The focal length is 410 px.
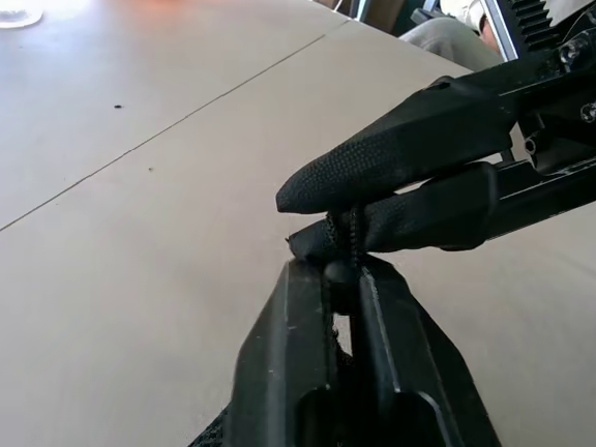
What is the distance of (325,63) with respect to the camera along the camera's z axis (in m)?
0.413

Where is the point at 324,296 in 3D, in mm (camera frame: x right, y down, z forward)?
(5, 13, 72)

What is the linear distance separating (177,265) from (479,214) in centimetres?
14.6

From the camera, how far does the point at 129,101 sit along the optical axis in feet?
0.935

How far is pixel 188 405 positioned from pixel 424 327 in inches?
4.58

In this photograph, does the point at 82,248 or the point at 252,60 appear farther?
the point at 252,60

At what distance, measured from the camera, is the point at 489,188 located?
0.292 feet

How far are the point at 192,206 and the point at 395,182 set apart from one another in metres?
0.162

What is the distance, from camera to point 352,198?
0.089 metres

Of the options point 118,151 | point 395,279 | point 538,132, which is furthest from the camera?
point 118,151

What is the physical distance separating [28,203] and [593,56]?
0.229 metres

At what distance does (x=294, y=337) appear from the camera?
2.42 inches

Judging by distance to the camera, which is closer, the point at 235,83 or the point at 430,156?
the point at 430,156

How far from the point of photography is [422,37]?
637mm

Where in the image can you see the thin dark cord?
(355, 234)

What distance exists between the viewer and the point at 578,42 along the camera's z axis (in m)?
0.095

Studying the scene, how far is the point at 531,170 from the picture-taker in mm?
93

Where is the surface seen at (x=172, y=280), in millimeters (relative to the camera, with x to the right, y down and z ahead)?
(-59, 27, 189)
